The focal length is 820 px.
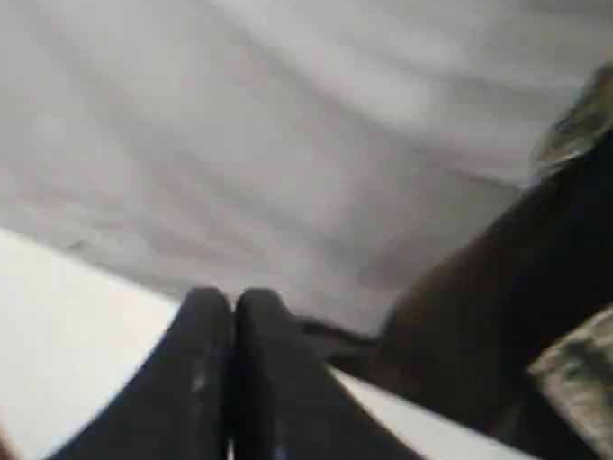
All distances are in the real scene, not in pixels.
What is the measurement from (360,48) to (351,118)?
8.0cm

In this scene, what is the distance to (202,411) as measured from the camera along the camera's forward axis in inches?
3.32

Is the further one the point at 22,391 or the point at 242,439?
the point at 22,391

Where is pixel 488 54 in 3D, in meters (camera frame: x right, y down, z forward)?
(0.156, -0.152, 0.713)

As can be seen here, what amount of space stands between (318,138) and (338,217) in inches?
4.45

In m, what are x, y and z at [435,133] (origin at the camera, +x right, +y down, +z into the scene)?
(0.122, -0.092, 0.787)

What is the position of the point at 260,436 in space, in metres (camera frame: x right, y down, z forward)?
(-0.005, 0.021, 0.085)

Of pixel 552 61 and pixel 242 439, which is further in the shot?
pixel 552 61

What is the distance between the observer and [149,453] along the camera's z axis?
0.074 metres

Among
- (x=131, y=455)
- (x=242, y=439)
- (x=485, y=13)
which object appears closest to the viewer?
(x=131, y=455)

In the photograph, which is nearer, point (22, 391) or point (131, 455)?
point (131, 455)

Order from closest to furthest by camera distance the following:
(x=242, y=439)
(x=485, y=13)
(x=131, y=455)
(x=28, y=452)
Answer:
(x=131, y=455)
(x=242, y=439)
(x=28, y=452)
(x=485, y=13)

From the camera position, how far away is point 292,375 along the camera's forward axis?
0.092 meters

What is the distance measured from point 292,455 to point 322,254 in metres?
0.867

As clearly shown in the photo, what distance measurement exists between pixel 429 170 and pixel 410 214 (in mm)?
61

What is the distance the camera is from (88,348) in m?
0.570

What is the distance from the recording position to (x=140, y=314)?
23.49 inches

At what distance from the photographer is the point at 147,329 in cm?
58.9

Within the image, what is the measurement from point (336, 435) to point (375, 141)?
2.416ft

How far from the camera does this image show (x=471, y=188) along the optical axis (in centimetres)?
81.8

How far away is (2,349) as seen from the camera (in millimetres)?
556

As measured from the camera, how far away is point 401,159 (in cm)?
81.9

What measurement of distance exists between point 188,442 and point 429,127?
72.7cm
